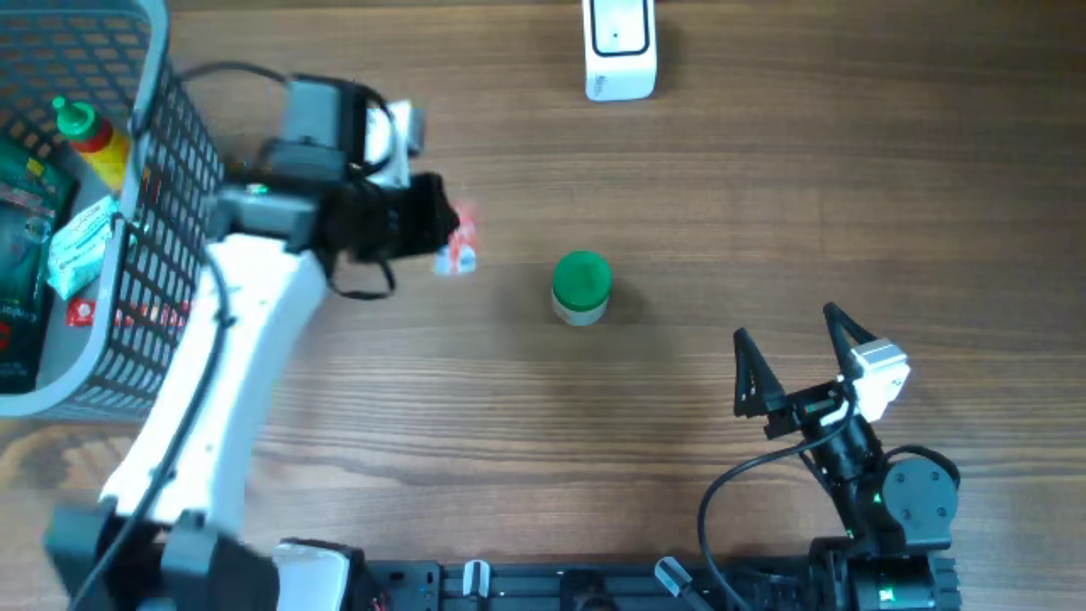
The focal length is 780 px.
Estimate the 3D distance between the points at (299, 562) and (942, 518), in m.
0.490
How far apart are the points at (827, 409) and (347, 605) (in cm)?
45.7
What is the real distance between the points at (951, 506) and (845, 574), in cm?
10.9
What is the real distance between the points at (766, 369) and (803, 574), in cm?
20.3
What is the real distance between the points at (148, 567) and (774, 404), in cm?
48.3
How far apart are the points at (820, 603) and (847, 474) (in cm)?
14.3
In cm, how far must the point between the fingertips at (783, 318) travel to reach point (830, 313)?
4.9
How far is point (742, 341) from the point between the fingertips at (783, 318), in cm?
5.4
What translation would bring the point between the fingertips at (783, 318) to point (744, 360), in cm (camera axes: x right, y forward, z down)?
-4.1, -1.5, 3.9
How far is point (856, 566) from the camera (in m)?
0.642
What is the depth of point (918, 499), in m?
0.581
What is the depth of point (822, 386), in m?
0.675
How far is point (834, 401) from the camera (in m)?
0.671
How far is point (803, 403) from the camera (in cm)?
66.7
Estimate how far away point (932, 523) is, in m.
0.575
